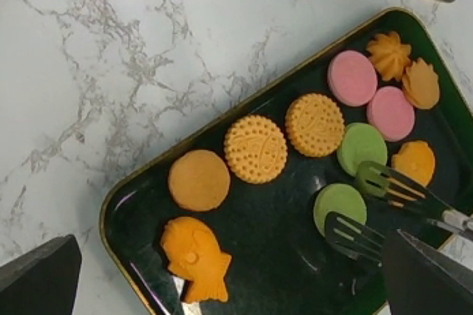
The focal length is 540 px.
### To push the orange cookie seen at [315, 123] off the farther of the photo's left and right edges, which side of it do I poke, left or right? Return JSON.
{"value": "right"}

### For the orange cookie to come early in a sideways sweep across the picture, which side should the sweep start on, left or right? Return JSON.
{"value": "right"}

